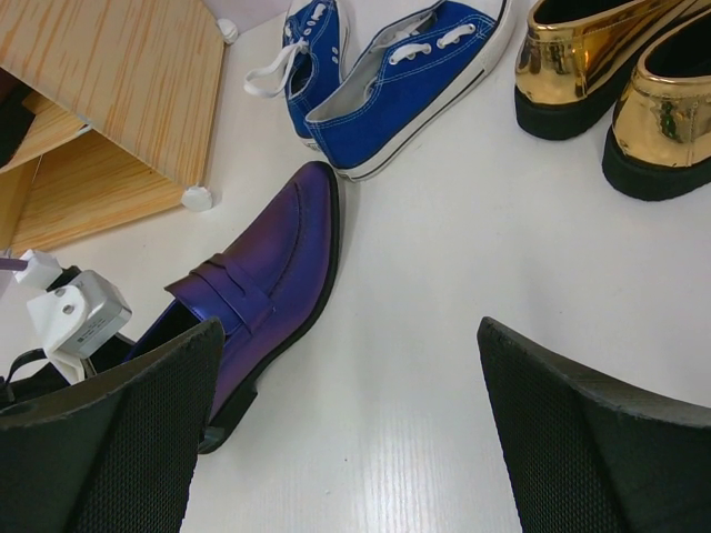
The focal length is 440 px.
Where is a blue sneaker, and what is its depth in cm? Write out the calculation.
Pixel: (430, 56)
Edge pixels: (379, 33), (446, 108)
Size in the image = √((446 - 379)² + (108 - 33)²) = 101 px
True size ≈ 9.5 cm
Depth = focal length · true size / size in the image = 440 · 9.5 / 101 = 41.4 cm
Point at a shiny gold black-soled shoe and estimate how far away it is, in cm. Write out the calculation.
Pixel: (658, 147)
Edge pixels: (657, 40), (657, 200)
Size in the image = 200 - 40 = 160 px
True size ≈ 10.8 cm
Depth = focal length · true size / size in the image = 440 · 10.8 / 160 = 29.7 cm
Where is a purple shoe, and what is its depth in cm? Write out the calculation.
Pixel: (268, 285)
Edge pixels: (203, 263), (300, 336)
Size in the image = √((300 - 203)² + (336 - 263)²) = 121 px
True size ≈ 10.7 cm
Depth = focal length · true size / size in the image = 440 · 10.7 / 121 = 38.9 cm
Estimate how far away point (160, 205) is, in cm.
55.6
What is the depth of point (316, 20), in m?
0.50
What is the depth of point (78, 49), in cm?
40.9
